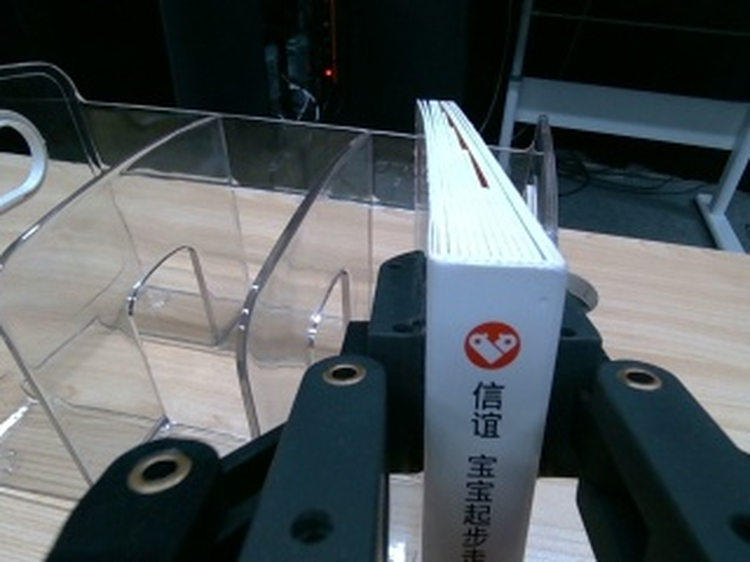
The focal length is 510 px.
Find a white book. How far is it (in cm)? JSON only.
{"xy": [495, 268], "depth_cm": 6.5}
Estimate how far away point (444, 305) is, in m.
0.067
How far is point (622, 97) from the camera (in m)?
1.602
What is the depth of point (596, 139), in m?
1.936
